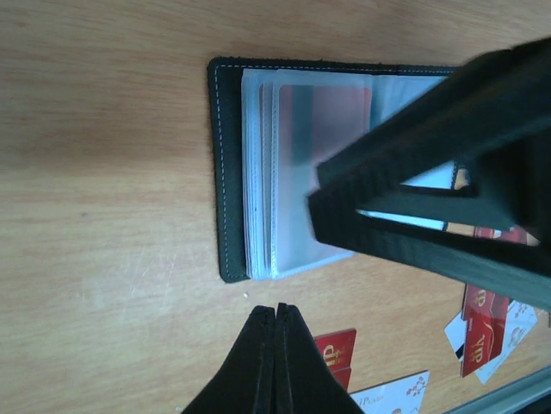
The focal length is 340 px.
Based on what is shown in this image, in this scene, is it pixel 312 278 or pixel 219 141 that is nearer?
pixel 219 141

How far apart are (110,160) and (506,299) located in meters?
0.33

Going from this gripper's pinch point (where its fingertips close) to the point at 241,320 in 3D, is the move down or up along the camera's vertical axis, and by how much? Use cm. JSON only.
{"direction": "down", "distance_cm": 2.9}

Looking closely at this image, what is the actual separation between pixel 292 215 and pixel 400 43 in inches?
4.25

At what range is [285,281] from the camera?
0.614ft

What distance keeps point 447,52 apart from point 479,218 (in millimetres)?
112

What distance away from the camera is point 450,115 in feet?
0.26

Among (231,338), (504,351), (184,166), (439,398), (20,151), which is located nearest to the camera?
(20,151)

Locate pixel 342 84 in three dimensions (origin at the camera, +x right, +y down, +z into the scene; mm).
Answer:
(32, -55, 153)

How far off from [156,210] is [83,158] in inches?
1.36

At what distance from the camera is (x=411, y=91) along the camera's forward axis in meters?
0.18

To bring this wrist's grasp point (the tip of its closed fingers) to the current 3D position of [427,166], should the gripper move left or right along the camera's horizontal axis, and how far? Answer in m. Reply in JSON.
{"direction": "right", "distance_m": 0.038}

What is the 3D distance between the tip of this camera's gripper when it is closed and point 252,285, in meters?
0.08

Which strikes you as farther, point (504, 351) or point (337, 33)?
point (504, 351)

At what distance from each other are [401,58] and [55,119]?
166 millimetres

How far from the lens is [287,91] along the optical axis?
0.464 feet

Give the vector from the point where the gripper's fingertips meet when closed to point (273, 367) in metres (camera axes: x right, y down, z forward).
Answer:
(-0.001, -0.002, -0.030)

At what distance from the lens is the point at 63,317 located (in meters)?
0.14

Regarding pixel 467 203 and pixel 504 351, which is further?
pixel 504 351

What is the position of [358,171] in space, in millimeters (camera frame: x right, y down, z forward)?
(23, -9, 92)

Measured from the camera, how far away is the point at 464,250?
0.287 ft

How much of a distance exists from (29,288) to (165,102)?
0.09 metres

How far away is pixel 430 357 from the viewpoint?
0.890ft

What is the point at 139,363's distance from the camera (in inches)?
6.42

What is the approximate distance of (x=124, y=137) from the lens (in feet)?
0.44

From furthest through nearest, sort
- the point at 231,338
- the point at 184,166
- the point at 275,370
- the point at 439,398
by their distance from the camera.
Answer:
the point at 439,398 > the point at 231,338 > the point at 184,166 > the point at 275,370

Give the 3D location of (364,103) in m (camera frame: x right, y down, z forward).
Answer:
(0.044, -0.049, 0.163)
